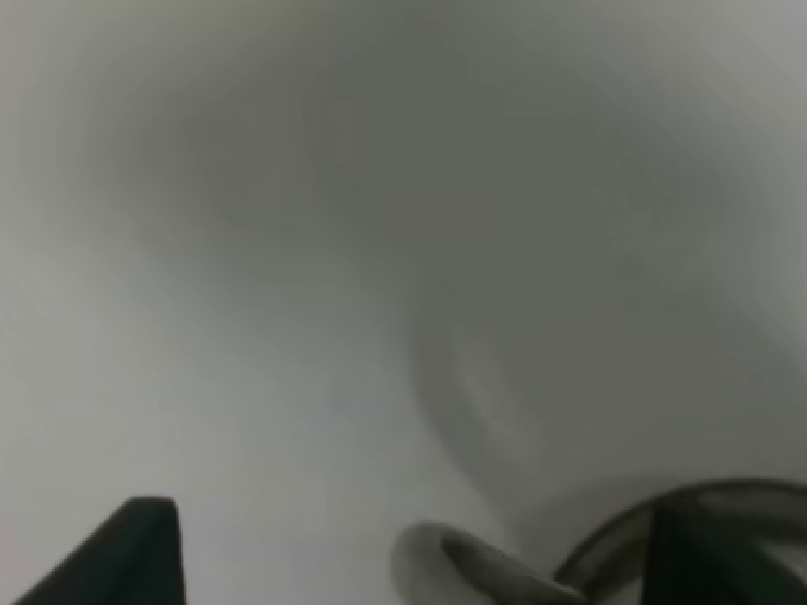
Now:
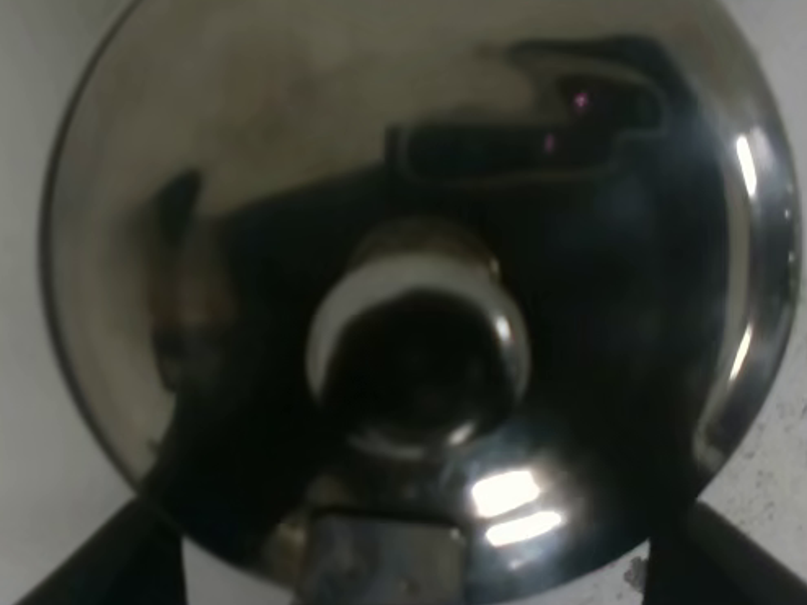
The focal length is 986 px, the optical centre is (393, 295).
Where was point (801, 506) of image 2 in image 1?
out of view
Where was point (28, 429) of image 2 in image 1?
out of view
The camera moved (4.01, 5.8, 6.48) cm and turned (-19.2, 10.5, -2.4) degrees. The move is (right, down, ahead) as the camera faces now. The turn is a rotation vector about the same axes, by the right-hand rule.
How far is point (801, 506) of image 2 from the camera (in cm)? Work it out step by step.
In image 1: out of view, so can't triangulate
Estimated depth ~ 20.4 cm
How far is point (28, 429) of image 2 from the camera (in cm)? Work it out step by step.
In image 1: out of view, so can't triangulate
Estimated depth ~ 20.0 cm
